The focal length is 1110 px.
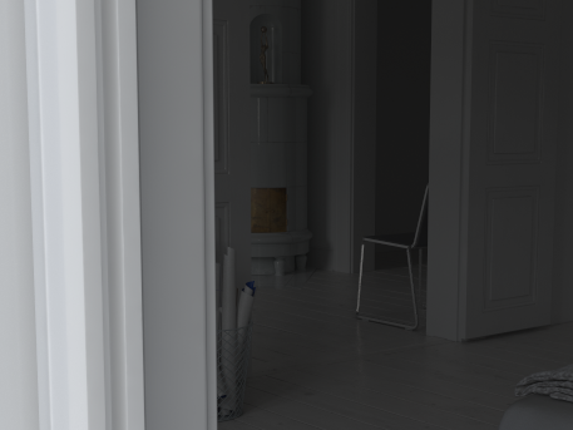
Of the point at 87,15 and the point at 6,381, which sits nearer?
the point at 87,15

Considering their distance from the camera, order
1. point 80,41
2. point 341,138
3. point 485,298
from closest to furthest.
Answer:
point 80,41
point 485,298
point 341,138

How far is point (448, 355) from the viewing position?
17.1 feet

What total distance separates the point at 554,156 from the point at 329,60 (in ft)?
8.76

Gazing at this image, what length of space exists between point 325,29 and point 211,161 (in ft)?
24.4

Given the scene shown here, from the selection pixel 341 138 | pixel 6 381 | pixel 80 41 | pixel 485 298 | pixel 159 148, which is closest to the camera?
pixel 80 41

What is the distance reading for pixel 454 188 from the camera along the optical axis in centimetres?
550

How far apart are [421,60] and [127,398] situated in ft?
29.5

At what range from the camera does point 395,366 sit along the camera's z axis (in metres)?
4.98

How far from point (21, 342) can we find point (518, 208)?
5.13m

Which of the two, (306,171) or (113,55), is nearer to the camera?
(113,55)

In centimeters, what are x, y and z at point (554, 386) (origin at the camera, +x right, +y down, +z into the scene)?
(56, 36, 228)

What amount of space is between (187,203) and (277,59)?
717 cm

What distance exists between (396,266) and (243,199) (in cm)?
401

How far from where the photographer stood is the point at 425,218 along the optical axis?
585 centimetres

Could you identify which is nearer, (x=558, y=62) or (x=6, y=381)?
(x=6, y=381)

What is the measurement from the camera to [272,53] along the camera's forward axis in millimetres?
7888

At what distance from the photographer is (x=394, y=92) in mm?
9285

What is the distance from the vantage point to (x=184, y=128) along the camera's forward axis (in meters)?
0.77

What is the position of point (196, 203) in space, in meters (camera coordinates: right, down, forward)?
(-0.06, -0.01, 0.78)

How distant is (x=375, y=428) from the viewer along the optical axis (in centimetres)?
398

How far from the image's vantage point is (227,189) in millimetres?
4520

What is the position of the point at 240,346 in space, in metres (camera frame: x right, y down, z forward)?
(-0.18, 0.50, 4.21)
